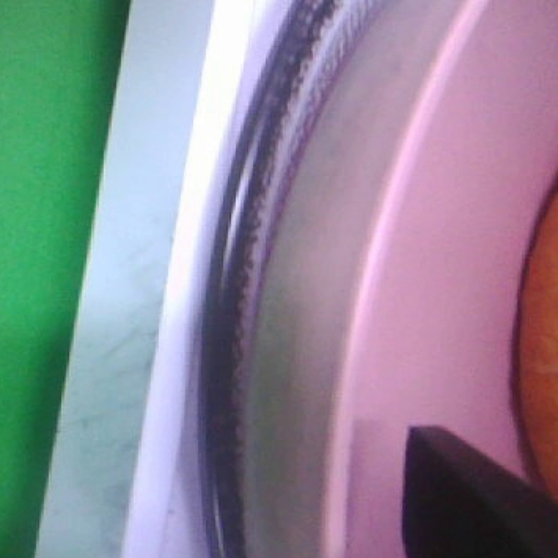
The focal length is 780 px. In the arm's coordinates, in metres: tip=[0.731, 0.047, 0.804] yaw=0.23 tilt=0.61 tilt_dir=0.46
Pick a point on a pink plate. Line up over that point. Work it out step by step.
Pink plate: at (451, 329)
Going straight down, the gripper lands at: (169, 489)
Gap right in the image ~ 0.076 m
Gap up in the image ~ 0.012 m
Image right, in the arm's axes = (cos(yaw), sin(yaw)) = (cos(0.23), sin(0.23)) = (0.974, 0.228)
Image up, in the arm's axes = (-sin(yaw), cos(yaw)) = (-0.228, 0.974)
Move = gap right * image right + gap up * image up = 0.076 * (0.974, 0.228) + 0.012 * (-0.228, 0.974) = (0.071, 0.029) m
New position = tip + move = (0.731, 0.047) + (0.071, 0.029) = (0.802, 0.076) m
Distance to move = sqrt(0.071**2 + 0.029**2) = 0.077 m
Lined up already (within 0.02 m)? 0.077 >= 0.02, so no
